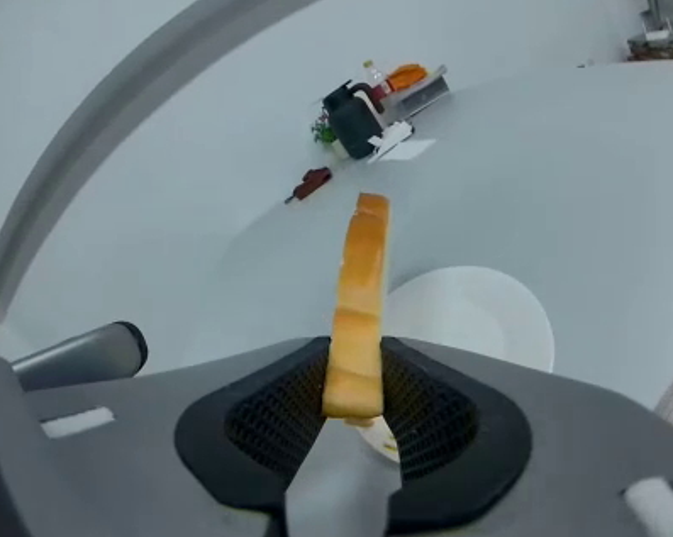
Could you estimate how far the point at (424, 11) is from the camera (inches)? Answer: 25.6 inches
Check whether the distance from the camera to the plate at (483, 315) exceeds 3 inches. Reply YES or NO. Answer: YES
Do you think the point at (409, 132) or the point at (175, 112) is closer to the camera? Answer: the point at (409, 132)
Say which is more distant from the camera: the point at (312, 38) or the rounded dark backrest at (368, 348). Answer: rounded dark backrest not visible
